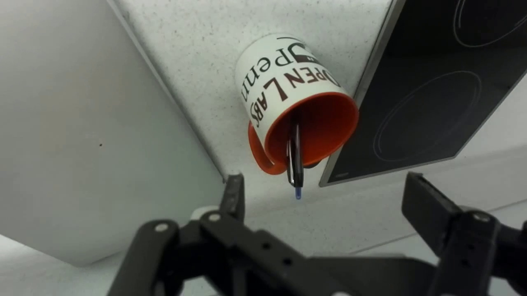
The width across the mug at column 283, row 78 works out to 8.3 centimeters.
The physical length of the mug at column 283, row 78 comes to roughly 12.4 centimeters.
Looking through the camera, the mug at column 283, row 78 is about 23.8 centimeters away.
